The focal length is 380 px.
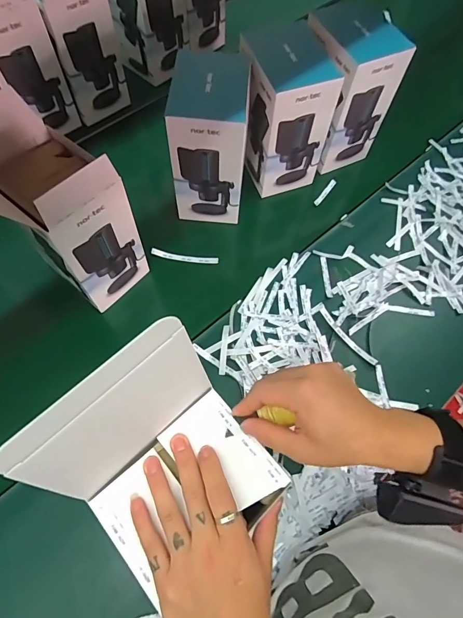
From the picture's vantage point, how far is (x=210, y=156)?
0.585 meters

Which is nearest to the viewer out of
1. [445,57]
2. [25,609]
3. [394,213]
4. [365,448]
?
[365,448]

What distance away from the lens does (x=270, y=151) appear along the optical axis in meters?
0.655

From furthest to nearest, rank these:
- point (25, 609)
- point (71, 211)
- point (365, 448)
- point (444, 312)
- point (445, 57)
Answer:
point (445, 57), point (444, 312), point (25, 609), point (71, 211), point (365, 448)

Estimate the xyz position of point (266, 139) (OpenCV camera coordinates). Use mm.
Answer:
(59, -287, 640)

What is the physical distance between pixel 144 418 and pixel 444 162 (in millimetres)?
825

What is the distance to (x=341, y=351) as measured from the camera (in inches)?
25.01

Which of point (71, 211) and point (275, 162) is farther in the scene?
point (275, 162)

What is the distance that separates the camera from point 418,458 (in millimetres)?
301

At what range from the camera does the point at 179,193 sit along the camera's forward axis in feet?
2.203

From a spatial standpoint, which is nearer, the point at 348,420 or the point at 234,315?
the point at 348,420

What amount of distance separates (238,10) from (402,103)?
0.574m

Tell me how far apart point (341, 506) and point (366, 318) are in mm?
301

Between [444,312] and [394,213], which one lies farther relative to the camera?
[394,213]

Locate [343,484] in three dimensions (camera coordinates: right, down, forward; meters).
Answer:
(0.162, 0.254, 0.547)

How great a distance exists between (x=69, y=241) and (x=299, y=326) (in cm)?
37.9

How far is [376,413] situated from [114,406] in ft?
0.756

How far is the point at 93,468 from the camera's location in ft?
1.076

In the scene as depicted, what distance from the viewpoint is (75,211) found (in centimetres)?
44.5

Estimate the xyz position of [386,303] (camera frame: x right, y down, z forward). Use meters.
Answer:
(0.277, -0.010, 0.674)

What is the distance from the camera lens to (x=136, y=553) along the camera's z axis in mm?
315

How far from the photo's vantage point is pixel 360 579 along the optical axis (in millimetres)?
342

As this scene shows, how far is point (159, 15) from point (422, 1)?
2.711 ft
